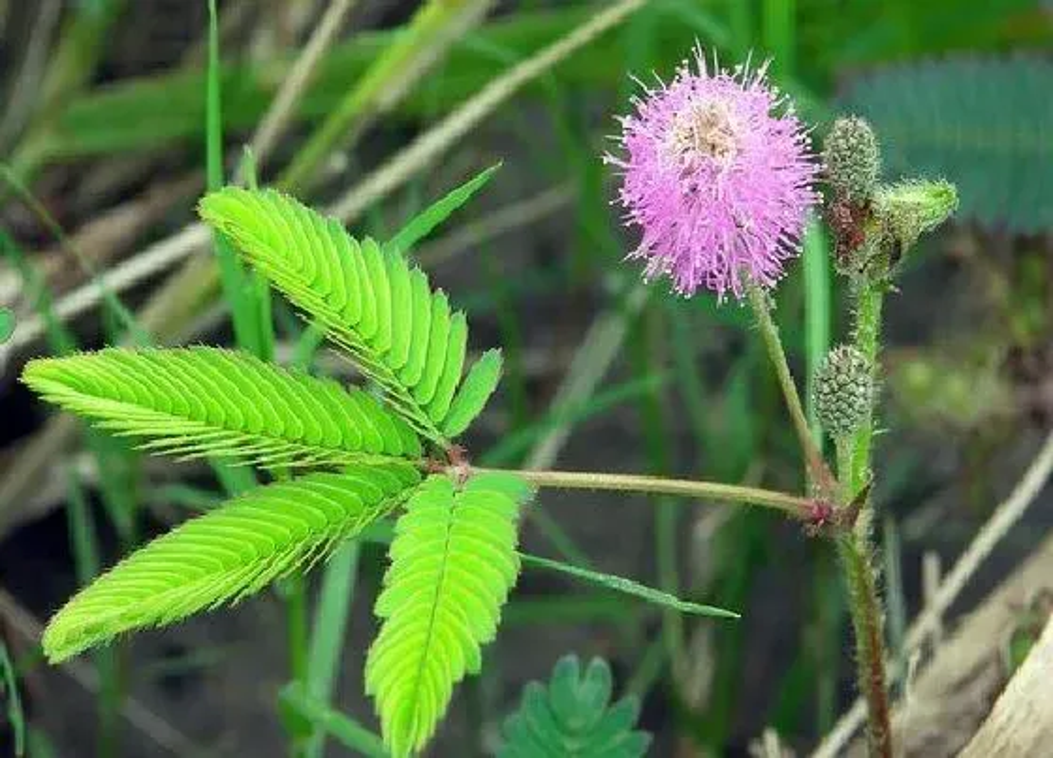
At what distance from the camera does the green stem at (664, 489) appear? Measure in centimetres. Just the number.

23.5

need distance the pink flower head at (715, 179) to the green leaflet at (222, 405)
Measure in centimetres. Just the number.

4.6

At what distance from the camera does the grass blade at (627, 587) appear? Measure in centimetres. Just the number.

23.7

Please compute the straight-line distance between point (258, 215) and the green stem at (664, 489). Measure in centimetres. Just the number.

4.4

